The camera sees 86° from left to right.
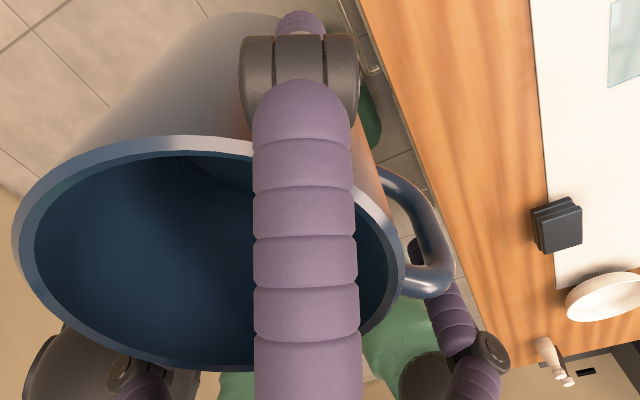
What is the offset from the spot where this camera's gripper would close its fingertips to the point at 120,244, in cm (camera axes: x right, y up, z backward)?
(-5.9, -1.6, 2.1)

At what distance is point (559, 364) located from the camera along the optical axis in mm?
1080

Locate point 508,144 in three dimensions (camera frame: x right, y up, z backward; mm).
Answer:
(348, 102, -639)

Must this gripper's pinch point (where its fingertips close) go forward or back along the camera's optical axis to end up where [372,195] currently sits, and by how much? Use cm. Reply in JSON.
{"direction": "back", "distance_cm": 6.2}

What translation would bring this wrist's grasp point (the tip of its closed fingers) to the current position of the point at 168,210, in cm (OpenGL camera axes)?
(-5.6, -0.5, -0.6)

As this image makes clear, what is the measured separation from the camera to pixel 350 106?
0.155 ft

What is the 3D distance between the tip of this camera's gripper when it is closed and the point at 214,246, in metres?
0.05

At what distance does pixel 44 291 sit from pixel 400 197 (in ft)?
0.41

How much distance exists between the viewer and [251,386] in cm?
62.0

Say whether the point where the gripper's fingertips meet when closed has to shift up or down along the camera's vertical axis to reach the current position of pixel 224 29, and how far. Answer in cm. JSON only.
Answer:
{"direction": "up", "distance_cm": 5.2}

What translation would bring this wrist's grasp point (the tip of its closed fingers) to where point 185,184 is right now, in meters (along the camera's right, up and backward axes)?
(-0.055, 0.006, -0.022)

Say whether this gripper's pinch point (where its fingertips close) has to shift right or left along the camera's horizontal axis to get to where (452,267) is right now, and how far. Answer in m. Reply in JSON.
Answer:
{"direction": "right", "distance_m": 0.051}

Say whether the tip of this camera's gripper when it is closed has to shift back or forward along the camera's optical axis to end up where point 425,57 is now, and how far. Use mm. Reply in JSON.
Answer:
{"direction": "forward", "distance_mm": 396}

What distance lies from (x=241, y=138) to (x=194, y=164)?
0.12 metres

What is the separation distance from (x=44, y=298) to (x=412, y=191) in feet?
0.42

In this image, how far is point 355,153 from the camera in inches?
3.10

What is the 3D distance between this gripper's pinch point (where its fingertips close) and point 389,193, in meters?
0.04

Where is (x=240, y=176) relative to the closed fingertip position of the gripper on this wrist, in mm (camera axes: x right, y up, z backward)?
(-35, 11, -40)

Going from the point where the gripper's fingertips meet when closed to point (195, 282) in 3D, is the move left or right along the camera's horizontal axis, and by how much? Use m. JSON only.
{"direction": "left", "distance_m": 0.042}

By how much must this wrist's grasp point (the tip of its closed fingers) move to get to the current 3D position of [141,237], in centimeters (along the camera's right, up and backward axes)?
(-5.8, -1.4, 1.1)
